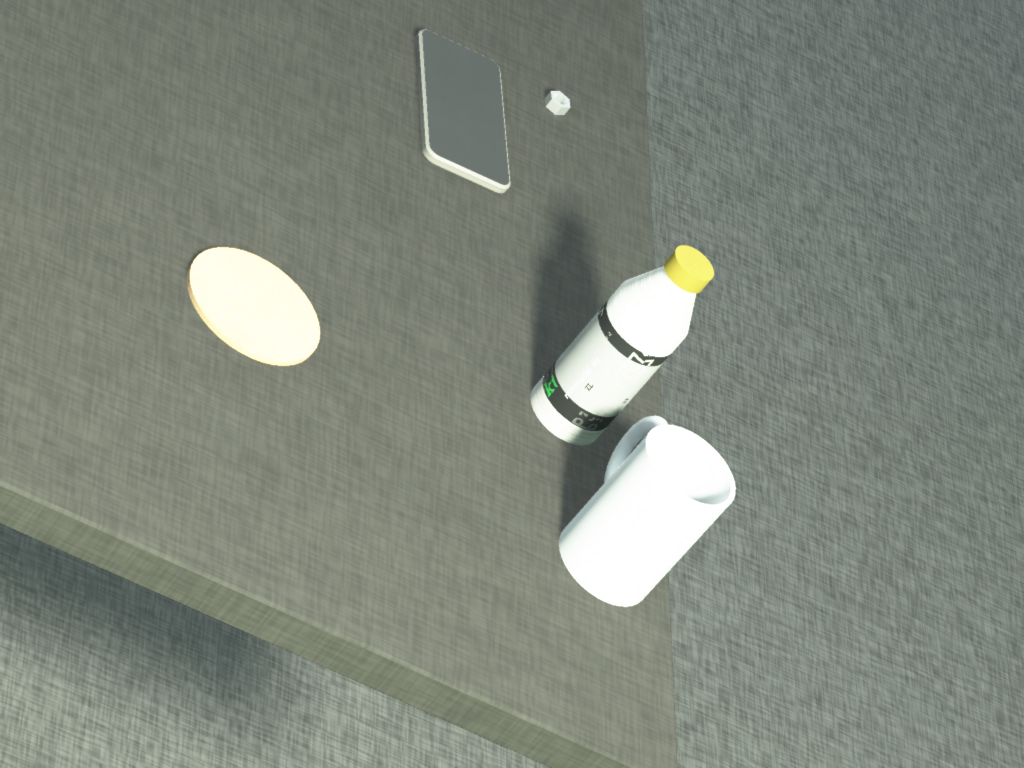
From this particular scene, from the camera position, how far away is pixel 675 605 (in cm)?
379.6

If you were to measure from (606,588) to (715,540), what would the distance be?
1336 mm

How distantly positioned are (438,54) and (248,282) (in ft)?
1.199

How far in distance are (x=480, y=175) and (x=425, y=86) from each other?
8.4 centimetres

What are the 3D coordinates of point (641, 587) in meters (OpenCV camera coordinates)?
(0.082, 0.129, 2.579)

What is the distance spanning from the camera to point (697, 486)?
8.495 feet

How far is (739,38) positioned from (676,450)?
6.753 feet

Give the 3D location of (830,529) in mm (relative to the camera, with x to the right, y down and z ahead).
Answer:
(316, 144, 4028)

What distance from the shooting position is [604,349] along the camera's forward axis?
2632 mm

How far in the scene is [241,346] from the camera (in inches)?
99.93

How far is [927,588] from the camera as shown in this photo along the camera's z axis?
13.306 ft

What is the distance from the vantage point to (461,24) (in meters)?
2.950

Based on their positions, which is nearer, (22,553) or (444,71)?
(444,71)

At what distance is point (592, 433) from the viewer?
2675 millimetres

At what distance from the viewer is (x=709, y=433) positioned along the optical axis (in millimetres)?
4021

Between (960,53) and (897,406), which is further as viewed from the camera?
(960,53)

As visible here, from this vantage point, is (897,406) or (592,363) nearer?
(592,363)
